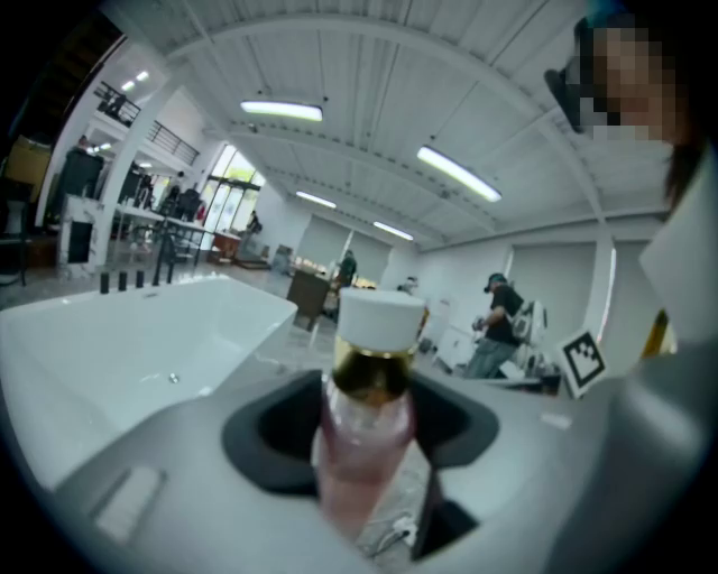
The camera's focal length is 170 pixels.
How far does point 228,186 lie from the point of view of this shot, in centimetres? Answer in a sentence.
The distance between the lens and point 228,186 is 529.1 centimetres.
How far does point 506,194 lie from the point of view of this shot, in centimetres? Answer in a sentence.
The distance between the lens and point 506,194 is 183.0 centimetres.
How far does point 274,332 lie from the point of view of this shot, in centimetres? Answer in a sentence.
The distance between the lens and point 274,332 is 79.9 centimetres.
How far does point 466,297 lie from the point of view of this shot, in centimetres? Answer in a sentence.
The distance between the lens and point 466,297 is 318.5 centimetres.
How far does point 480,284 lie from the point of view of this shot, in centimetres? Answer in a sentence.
The distance between the lens and point 480,284 is 291.0 centimetres.
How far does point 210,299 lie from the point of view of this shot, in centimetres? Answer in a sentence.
The distance between the lens and point 210,299 is 100.3 centimetres.
